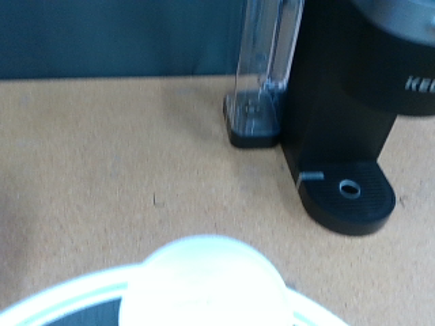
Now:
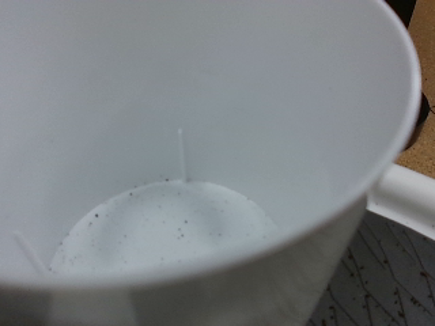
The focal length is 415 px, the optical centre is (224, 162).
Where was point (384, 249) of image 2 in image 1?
out of view
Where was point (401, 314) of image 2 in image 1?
out of view
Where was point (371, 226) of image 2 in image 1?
out of view
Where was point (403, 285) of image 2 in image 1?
out of view
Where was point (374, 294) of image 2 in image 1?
out of view
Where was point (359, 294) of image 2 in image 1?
out of view
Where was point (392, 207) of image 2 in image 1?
out of view
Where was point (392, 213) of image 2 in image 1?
out of view
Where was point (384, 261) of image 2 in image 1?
out of view
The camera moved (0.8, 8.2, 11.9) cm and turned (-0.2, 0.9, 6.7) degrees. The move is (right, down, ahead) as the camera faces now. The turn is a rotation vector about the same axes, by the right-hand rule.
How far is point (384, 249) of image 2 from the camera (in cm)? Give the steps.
Same point in image 1: out of view, so can't triangulate
Estimated depth ≈ 12.9 cm
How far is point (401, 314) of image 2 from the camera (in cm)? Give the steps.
Same point in image 1: out of view, so can't triangulate
Estimated depth ≈ 11.6 cm
